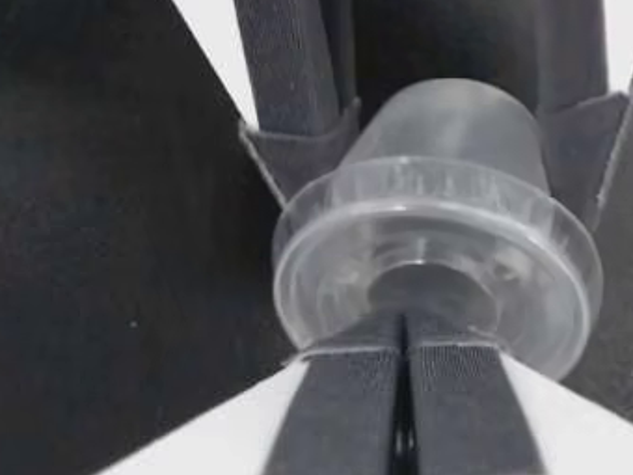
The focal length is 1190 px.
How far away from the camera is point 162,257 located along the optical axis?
0.574ft

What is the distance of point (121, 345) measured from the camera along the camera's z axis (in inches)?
6.70

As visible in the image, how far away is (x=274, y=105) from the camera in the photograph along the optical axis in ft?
0.448

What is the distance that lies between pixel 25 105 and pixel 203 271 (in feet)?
0.120

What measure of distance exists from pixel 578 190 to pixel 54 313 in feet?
0.249

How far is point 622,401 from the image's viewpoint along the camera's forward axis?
0.575 feet

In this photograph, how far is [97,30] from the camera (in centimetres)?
18.5

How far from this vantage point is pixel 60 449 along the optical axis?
0.540 feet

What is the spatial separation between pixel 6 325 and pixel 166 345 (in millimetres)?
22

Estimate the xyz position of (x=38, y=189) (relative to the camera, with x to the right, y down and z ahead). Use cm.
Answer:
(-4.0, -0.7, 17.6)

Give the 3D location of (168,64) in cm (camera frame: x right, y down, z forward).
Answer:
(-2.2, -2.6, 18.5)

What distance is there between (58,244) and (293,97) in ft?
0.178

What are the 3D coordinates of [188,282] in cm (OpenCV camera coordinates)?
(-1.8, 0.7, 17.4)

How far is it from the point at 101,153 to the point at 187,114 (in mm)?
14

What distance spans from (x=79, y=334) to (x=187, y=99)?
0.040m

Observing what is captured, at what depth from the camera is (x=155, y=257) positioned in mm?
175

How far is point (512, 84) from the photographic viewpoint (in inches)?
7.51

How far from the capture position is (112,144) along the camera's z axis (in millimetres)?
180
